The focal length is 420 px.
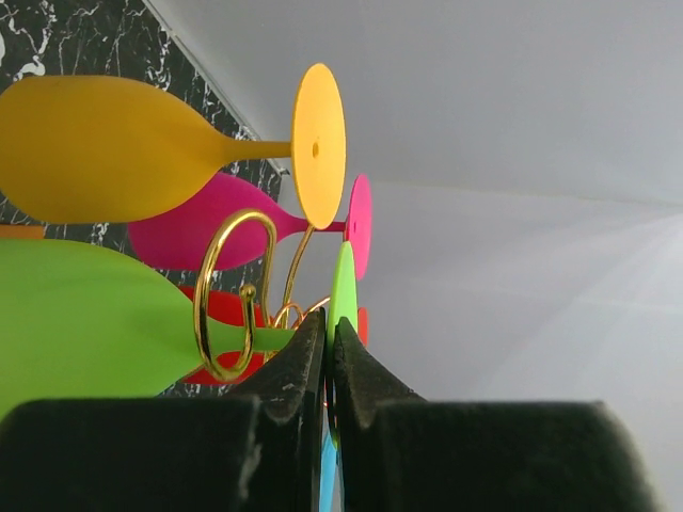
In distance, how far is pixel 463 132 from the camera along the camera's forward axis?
788mm

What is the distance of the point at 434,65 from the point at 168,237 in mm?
514

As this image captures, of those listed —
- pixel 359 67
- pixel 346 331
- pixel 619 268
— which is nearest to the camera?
pixel 346 331

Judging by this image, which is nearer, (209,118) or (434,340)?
(209,118)

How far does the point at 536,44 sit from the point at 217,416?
66.8 centimetres

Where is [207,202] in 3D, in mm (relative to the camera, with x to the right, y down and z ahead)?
(-90, -40, 297)

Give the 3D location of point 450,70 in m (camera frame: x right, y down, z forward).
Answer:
(0.180, -0.289, 0.638)

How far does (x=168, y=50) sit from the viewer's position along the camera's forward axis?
1.953 ft

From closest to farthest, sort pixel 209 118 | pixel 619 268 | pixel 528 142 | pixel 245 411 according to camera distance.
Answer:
1. pixel 245 411
2. pixel 209 118
3. pixel 528 142
4. pixel 619 268

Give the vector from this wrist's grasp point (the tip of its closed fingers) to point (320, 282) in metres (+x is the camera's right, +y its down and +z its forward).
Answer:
(-0.030, 0.038, 0.880)

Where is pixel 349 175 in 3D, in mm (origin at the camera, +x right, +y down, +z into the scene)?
(40, -211, 1057)

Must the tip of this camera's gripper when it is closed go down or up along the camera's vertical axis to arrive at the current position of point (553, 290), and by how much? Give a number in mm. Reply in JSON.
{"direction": "down", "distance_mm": 49}

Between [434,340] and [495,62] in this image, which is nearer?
[495,62]

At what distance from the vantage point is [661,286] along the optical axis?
0.843 m

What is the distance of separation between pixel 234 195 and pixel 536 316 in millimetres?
794

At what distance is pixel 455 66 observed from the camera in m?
0.628

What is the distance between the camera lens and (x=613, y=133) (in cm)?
70.2

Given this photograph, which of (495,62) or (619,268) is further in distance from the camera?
(619,268)

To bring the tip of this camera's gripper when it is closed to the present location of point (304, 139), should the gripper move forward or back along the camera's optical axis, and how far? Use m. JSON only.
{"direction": "forward", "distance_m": 0.036}

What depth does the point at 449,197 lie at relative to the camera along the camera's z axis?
1.016 metres

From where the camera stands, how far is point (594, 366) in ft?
2.747

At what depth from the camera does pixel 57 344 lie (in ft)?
0.463

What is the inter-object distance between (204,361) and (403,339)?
83.3 centimetres

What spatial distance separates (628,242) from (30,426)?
1.073m

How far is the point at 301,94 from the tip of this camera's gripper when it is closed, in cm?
8.9

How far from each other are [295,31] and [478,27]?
256 mm

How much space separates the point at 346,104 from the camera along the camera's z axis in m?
0.763
